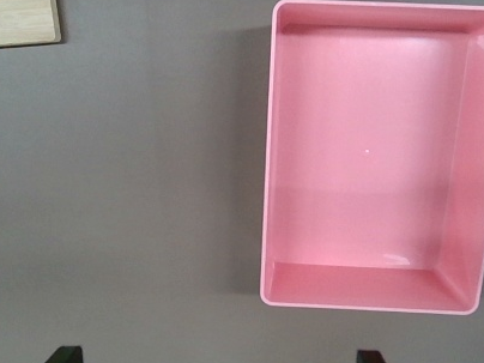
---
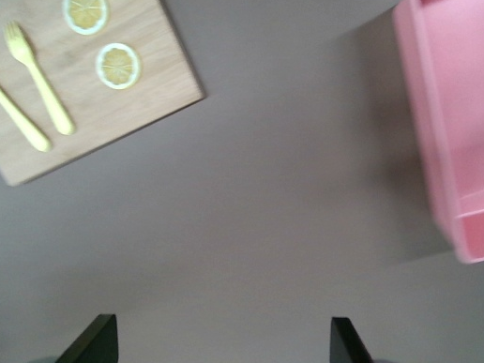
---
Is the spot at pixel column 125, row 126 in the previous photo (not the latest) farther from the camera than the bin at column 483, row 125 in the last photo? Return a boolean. true
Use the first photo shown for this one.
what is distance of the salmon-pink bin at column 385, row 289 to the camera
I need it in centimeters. roughly 54.3 centimetres
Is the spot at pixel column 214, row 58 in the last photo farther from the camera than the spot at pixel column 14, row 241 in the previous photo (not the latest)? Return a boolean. false
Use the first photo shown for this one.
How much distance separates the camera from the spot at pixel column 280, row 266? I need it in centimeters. roughly 59.6 centimetres
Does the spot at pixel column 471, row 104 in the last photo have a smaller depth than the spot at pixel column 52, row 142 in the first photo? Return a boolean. true
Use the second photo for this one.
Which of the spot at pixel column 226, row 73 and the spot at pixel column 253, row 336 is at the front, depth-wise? the spot at pixel column 226, row 73
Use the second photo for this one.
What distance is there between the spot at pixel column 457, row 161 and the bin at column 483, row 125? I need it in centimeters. roughly 5.6 centimetres
